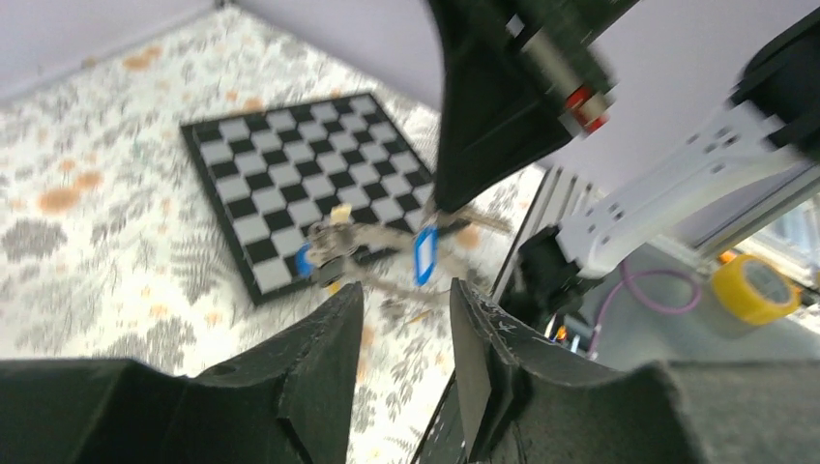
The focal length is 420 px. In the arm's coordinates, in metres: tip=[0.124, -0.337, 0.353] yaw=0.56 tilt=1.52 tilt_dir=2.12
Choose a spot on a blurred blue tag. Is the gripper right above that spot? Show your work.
Blurred blue tag: at (424, 255)
Where the gripper would land: (330, 456)
Error right in the image ≈ 0.028 m
Error up in the image ≈ 0.070 m
Image right, in the arm's axes = (cos(yaw), sin(yaw)) = (cos(0.56), sin(0.56)) = (0.847, 0.531)
Image up, in the arm's axes = (-sin(yaw), cos(yaw)) = (-0.531, 0.847)
Move = error right × image right + error up × image up = 0.028 × (0.847, 0.531) + 0.070 × (-0.531, 0.847) = (-0.013, 0.074) m
Target = tip + move = (0.124, -0.337) + (-0.013, 0.074) = (0.111, -0.263) m
Distance to move = √((-0.013)² + 0.074²) = 0.075 m
Lined up (within 0.02 m)? 0.075 ≥ 0.02, so no
